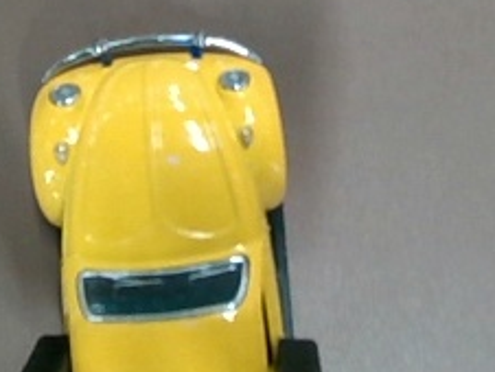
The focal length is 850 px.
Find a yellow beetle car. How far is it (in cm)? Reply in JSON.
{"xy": [156, 147], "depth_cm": 13.8}
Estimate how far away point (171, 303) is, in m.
0.14
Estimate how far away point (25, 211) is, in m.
0.17
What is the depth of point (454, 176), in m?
0.17
